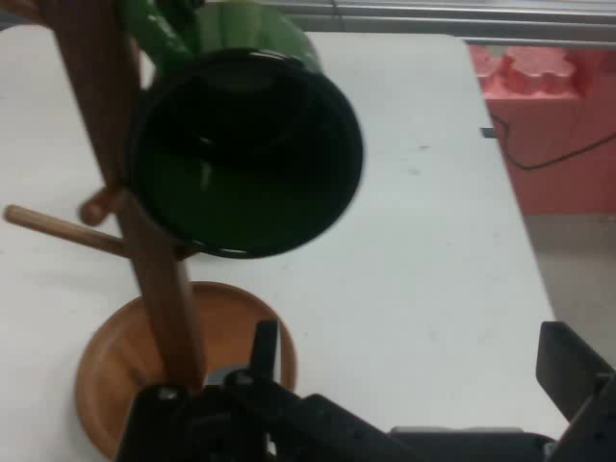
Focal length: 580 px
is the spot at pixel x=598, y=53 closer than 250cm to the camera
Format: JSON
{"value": true}
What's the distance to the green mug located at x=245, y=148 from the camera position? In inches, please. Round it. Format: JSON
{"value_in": 11}
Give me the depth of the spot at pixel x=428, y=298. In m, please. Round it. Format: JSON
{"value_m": 0.46}
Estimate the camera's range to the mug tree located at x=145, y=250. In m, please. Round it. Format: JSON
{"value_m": 0.29}
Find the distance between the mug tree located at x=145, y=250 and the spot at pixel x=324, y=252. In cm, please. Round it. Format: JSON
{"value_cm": 23}
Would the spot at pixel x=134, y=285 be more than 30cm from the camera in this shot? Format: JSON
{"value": true}
